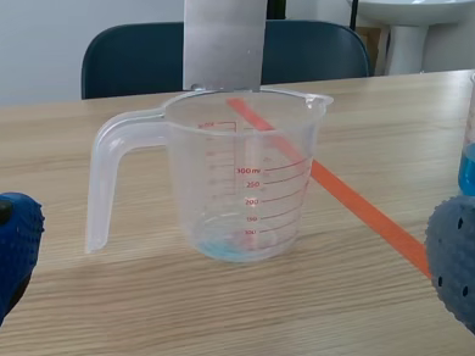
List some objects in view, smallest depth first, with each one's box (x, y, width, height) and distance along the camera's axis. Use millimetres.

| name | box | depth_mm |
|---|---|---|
| clear plastic measuring cup | [85, 88, 247, 174] | 250 |
| orange tape strip | [227, 99, 204, 179] | 312 |
| dark blue chair | [82, 20, 288, 79] | 719 |

